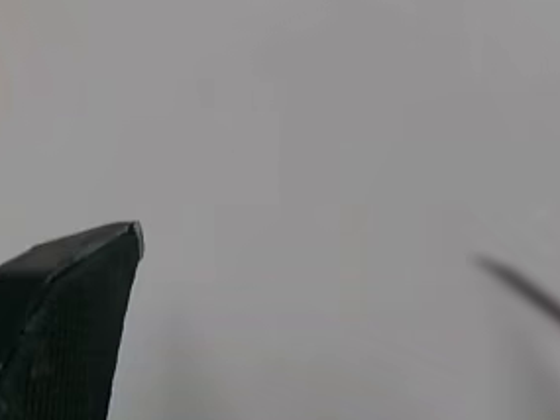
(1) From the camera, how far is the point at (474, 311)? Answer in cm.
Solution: 17.8 cm
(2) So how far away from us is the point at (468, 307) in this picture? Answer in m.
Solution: 0.177 m
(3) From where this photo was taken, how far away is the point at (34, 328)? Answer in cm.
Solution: 7.1 cm
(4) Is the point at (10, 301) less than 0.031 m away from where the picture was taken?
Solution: no
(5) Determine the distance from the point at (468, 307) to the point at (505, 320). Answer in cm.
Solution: 0.9 cm
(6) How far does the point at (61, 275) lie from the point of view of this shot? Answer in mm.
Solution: 79 mm
